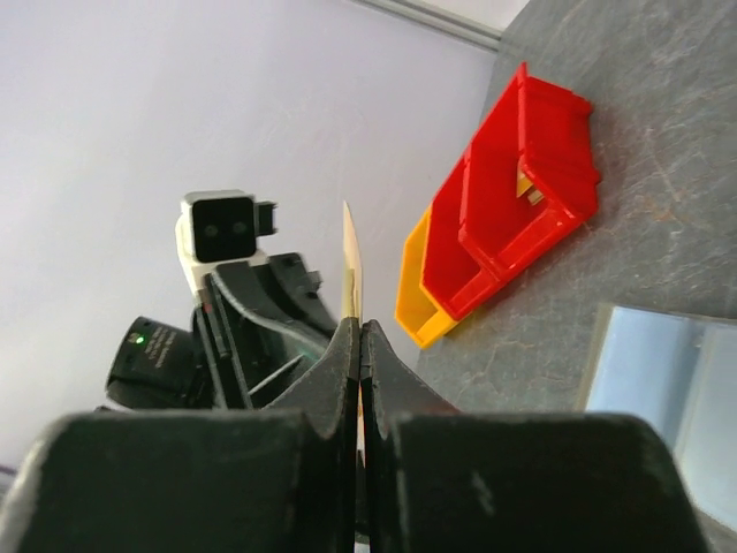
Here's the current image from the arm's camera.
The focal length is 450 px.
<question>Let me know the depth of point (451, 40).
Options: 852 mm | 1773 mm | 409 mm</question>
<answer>852 mm</answer>
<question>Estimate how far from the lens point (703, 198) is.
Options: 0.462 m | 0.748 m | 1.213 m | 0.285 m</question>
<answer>0.285 m</answer>
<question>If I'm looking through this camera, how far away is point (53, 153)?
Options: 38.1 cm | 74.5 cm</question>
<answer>74.5 cm</answer>
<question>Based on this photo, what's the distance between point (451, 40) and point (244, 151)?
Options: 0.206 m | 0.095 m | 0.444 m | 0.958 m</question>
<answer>0.444 m</answer>
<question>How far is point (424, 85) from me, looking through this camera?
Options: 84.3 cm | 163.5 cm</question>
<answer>84.3 cm</answer>
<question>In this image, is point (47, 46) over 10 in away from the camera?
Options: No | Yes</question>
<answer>Yes</answer>
